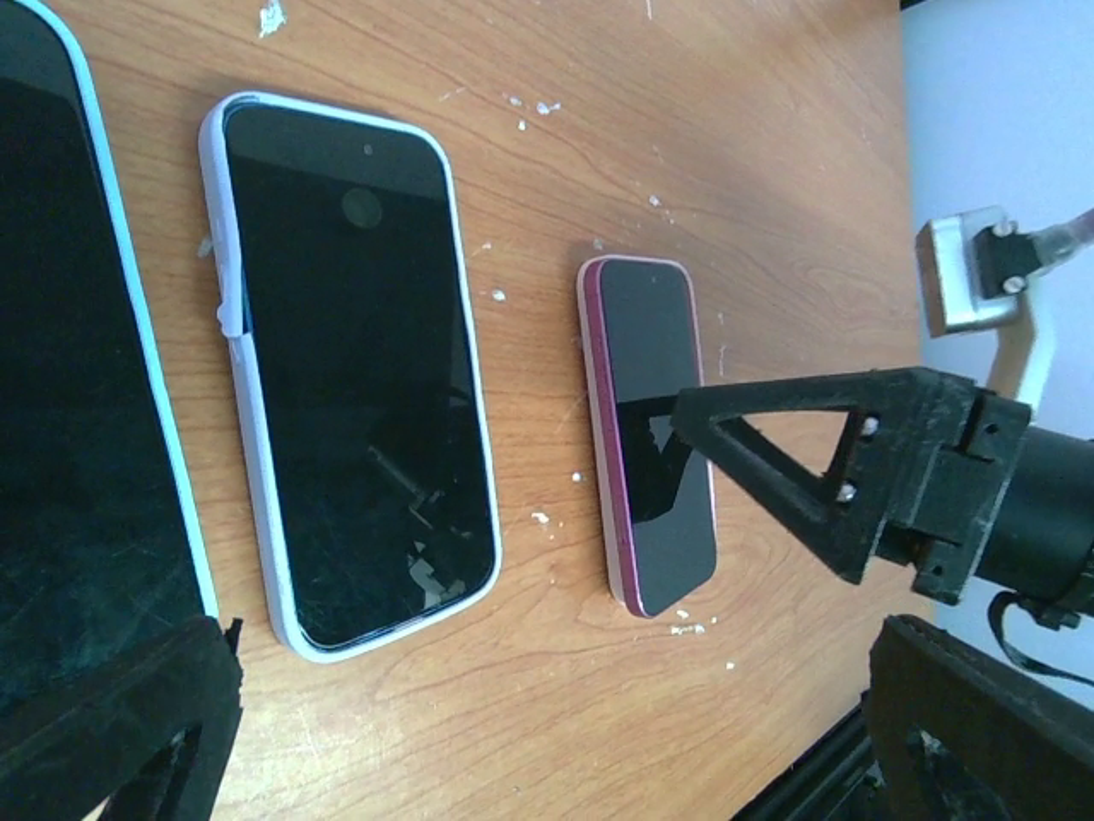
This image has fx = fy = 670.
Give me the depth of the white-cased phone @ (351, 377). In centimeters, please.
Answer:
18.6 cm
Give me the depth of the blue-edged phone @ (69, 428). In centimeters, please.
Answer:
13.7 cm
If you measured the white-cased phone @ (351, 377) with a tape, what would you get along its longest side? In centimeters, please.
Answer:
15.2 cm
